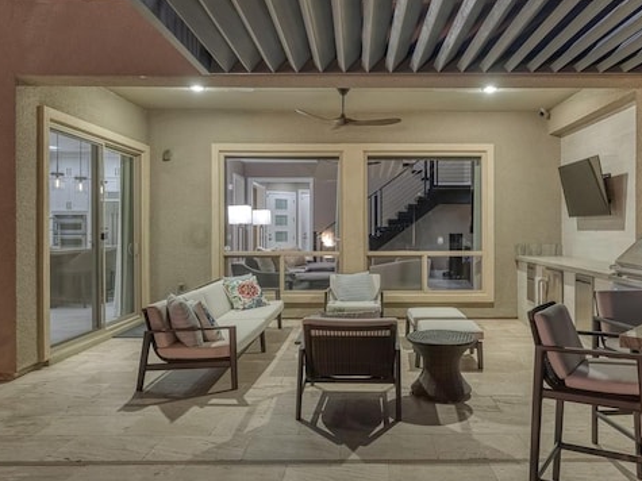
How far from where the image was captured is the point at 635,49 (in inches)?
147

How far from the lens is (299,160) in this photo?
771 cm

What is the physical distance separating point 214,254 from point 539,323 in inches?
225

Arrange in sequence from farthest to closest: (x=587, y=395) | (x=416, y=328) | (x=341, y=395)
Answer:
(x=416, y=328), (x=341, y=395), (x=587, y=395)

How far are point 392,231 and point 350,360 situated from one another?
4495 mm

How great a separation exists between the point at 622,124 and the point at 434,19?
339 cm

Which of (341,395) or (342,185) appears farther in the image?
(342,185)

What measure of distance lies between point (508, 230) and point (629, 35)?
14.0 ft

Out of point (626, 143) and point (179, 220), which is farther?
point (179, 220)

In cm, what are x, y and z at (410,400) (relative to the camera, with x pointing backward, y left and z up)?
(-407, -71, -129)

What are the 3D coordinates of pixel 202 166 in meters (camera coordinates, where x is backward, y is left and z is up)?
(-7.47, 1.78, 1.10)

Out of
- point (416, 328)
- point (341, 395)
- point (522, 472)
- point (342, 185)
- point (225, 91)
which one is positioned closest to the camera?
point (522, 472)

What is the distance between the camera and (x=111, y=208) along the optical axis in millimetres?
6513

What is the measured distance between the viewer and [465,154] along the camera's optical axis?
7464mm

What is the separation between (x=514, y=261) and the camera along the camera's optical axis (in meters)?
7.50

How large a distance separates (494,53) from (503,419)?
2699 mm

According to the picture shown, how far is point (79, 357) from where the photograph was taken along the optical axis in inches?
211

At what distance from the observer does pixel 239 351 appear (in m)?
4.45

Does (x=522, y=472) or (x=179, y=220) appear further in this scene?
(x=179, y=220)

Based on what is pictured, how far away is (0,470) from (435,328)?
3558 mm

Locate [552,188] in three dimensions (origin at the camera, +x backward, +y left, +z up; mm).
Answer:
(-7425, -3360, 758)

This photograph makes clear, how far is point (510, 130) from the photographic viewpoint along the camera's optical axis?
740 cm

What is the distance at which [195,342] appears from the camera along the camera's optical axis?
418 centimetres
